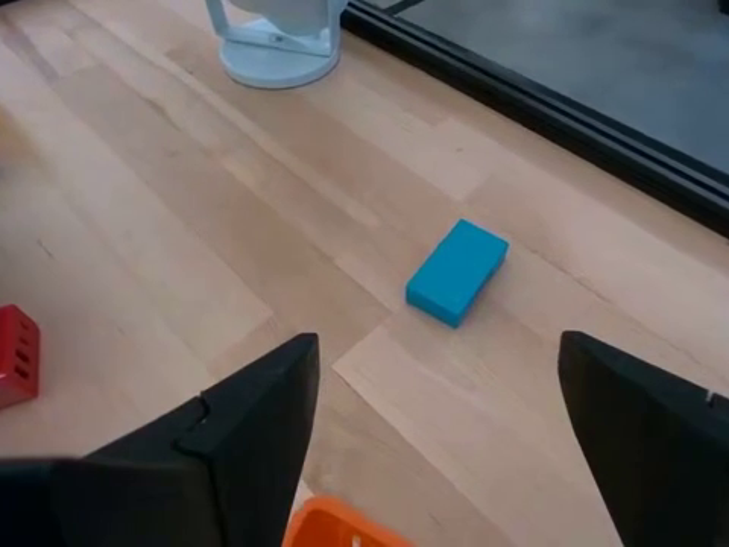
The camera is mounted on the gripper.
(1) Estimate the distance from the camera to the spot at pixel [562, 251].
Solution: 30.2 cm
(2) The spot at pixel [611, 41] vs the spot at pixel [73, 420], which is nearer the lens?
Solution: the spot at pixel [73, 420]
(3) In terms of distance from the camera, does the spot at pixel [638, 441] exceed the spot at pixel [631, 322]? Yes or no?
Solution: no
